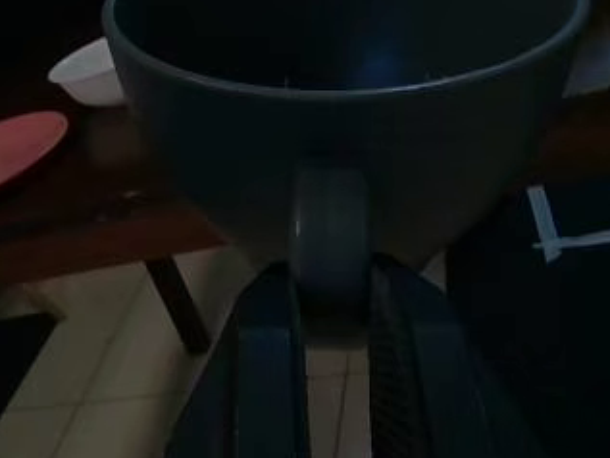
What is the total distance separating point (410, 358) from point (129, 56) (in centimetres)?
6.7

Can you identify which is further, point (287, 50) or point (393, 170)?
point (287, 50)

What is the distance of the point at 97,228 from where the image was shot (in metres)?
0.59

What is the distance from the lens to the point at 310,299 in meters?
0.10

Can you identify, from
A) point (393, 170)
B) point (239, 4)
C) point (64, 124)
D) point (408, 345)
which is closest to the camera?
point (408, 345)

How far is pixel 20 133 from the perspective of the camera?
2.521 feet

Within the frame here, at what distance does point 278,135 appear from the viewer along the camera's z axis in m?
0.11

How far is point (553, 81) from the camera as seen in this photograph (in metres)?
0.12

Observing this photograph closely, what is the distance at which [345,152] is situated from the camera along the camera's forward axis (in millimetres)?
114

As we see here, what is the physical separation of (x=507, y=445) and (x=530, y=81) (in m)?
0.06

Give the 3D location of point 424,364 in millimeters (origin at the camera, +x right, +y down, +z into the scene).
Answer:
(12, 14, 81)

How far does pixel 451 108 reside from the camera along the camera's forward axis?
0.368 ft

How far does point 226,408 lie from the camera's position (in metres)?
0.07

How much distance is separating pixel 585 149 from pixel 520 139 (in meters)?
0.40

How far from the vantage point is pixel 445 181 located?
0.404 feet

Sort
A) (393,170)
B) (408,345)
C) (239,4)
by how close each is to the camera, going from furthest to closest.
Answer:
(239,4)
(393,170)
(408,345)

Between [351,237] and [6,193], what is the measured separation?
63.6 cm

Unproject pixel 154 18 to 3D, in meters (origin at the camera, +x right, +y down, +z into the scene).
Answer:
(-0.032, -0.045, 0.161)

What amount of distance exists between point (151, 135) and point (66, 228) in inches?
19.51

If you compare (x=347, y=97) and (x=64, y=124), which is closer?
(x=347, y=97)

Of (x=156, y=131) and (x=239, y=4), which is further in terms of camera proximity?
(x=239, y=4)

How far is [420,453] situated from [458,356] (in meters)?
0.01

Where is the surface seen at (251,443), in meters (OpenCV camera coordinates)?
(-0.005, 0.019, 0.070)
